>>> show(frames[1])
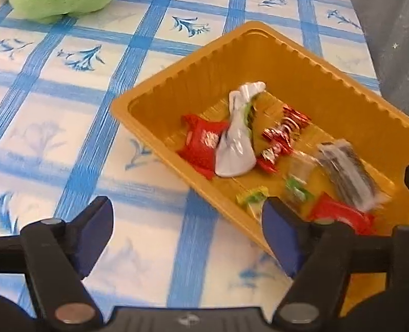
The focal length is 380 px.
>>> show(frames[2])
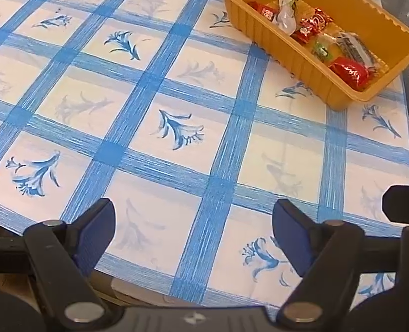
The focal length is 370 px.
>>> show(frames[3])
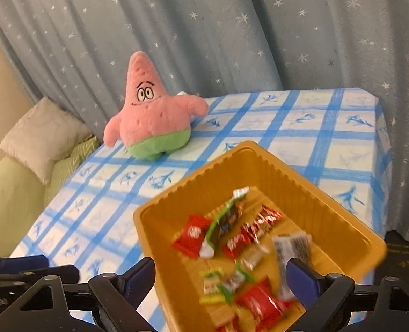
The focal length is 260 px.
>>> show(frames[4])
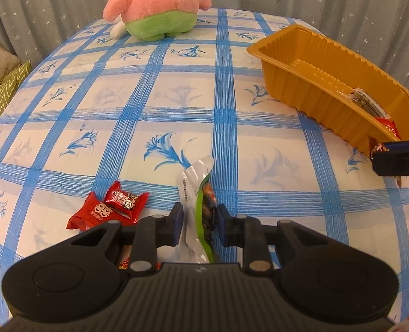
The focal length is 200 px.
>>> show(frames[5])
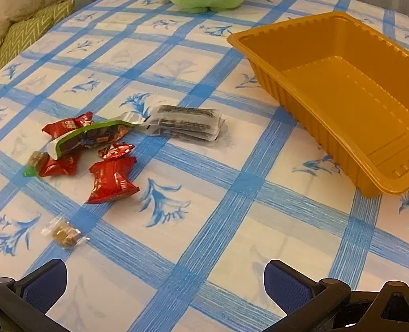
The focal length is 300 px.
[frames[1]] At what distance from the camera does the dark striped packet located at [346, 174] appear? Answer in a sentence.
Looking through the camera, the dark striped packet located at [346, 174] is about 35.5 cm away.

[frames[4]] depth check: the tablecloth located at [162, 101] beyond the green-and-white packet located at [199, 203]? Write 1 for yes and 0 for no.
1

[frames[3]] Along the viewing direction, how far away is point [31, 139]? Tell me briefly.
Point [31, 139] sits 121.1 cm from the camera.

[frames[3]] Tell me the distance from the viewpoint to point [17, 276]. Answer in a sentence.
From where the picture was taken, point [17, 276] is about 14.3 cm away.

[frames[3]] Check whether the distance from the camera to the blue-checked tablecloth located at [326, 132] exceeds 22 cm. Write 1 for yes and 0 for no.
1

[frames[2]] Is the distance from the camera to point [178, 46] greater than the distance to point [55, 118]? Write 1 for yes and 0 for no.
1

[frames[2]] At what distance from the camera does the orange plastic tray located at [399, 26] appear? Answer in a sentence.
The distance between the lens and the orange plastic tray located at [399, 26] is 47.1 cm.

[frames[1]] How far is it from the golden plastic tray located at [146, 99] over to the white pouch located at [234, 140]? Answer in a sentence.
The distance separating the golden plastic tray located at [146, 99] and the white pouch located at [234, 140] is roughly 9.2 cm.

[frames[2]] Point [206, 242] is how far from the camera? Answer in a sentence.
The estimated depth of point [206, 242] from the camera is 33.7 cm.

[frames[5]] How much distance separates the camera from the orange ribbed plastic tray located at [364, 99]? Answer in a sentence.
The range from the camera to the orange ribbed plastic tray located at [364, 99] is 35.4 cm.

